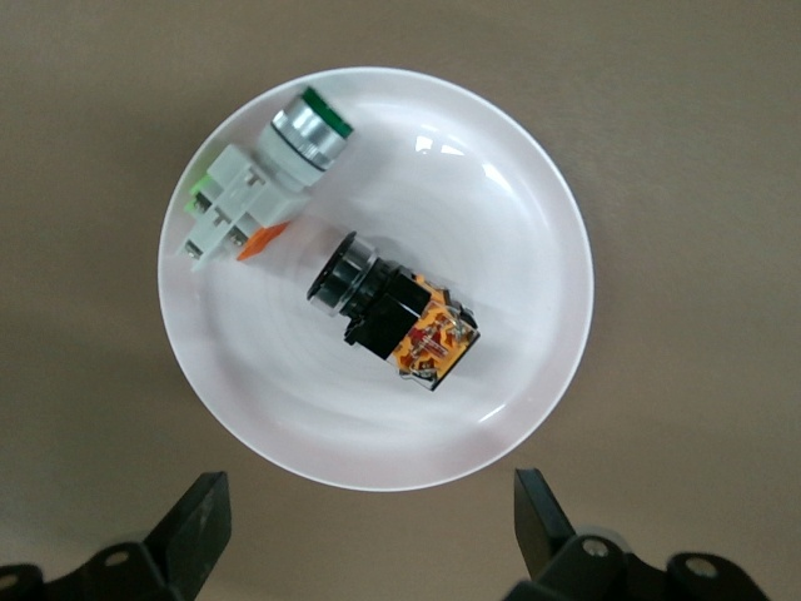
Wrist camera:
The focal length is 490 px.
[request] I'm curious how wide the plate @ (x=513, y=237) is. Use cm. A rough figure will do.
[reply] 18
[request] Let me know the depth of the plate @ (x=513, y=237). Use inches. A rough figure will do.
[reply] 8
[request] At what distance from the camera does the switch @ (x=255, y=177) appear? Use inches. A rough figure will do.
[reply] 7
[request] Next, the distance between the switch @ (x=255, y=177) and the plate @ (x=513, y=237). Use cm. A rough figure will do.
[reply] 11
